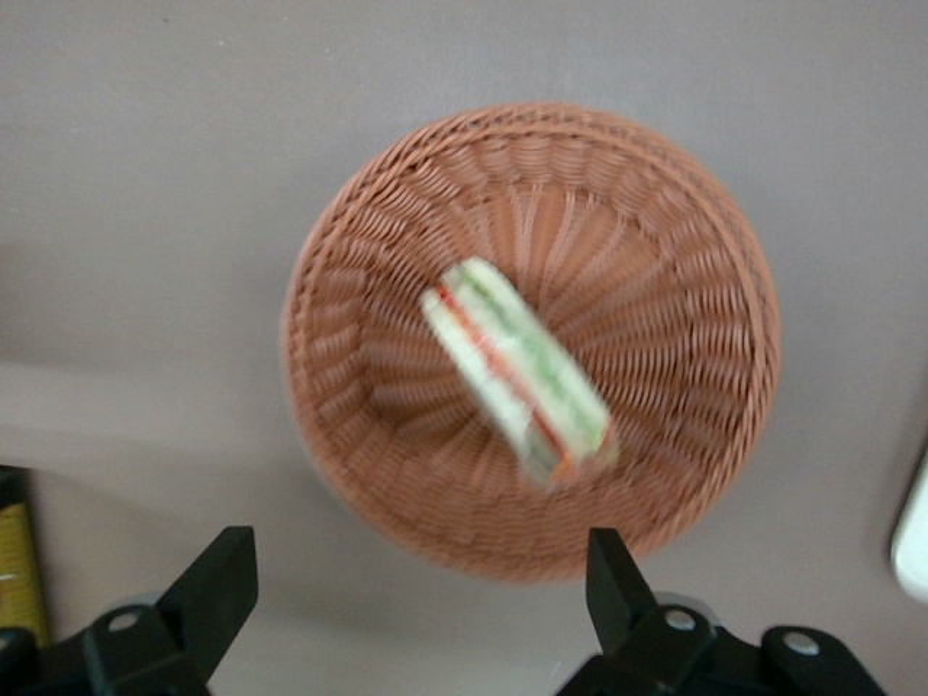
Q1. How far left or right should I steer the arm to line up with the basket at [635, 260]? Round it. Say it as you would aloud.
A1. right by twelve centimetres

Q2. Robot, how far forward along the gripper's axis is the basket at [635, 260] from your fingertips? Round it. Say it as you would aloud.
A2. twenty-one centimetres

